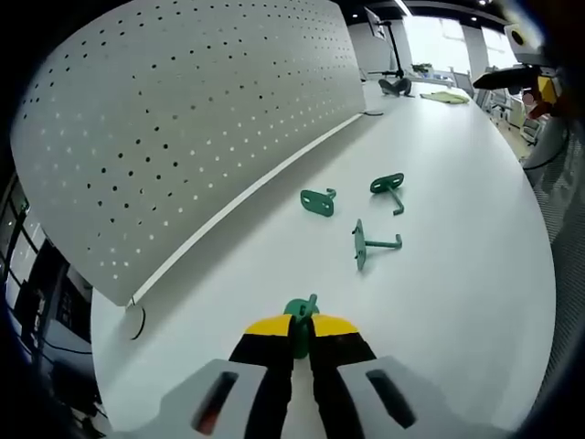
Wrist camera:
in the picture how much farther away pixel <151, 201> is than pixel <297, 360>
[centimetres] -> Depth difference is 6.8 cm.
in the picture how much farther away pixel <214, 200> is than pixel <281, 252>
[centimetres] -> Depth difference is 6.1 cm.
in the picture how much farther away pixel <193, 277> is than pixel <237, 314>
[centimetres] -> Depth difference is 4.4 cm.
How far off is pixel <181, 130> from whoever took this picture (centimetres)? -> Depth: 17.8 cm.
